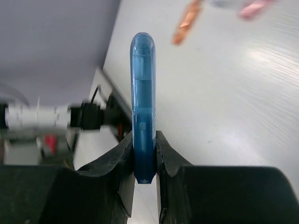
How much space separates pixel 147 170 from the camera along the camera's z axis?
0.10 metres

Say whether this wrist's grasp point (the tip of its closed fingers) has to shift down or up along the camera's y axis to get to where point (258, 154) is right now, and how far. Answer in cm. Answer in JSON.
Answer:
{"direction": "down", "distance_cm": 4.4}

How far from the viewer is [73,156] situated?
1.04m

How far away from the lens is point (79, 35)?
669mm

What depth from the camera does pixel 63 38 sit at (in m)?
0.65

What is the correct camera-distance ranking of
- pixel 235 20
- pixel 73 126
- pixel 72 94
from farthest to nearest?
pixel 72 94 > pixel 73 126 > pixel 235 20

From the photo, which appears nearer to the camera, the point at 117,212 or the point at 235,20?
the point at 117,212

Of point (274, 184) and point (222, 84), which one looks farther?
point (222, 84)

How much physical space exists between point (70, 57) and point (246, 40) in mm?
630

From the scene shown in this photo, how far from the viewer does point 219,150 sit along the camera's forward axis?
0.31 meters

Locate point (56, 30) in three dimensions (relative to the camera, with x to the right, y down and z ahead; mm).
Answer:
(-334, -277, 623)

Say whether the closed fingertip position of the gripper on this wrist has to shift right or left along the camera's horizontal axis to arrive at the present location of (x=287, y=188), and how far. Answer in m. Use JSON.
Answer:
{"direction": "right", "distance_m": 0.030}

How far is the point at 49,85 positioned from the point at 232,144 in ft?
2.33

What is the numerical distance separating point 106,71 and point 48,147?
1042 millimetres

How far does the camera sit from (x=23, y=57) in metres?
0.63

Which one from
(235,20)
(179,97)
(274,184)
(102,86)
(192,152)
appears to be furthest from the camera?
(102,86)

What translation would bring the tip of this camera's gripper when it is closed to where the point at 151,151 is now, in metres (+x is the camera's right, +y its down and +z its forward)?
(0.005, 0.003, -0.049)

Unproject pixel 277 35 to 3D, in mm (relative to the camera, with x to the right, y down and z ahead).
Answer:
(169, -103, 247)

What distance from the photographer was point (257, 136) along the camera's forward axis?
263 millimetres

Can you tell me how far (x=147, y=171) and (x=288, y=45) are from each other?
25.4 cm

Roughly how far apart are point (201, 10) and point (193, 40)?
2.22 inches

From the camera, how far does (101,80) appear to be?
2.391 feet

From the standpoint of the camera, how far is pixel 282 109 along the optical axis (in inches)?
9.45

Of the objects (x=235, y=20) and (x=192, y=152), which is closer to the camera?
(x=235, y=20)

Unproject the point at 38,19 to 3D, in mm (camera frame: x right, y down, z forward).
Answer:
(-371, -295, 584)

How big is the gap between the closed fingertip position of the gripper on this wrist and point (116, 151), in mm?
54

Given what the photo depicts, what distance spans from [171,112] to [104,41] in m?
0.48
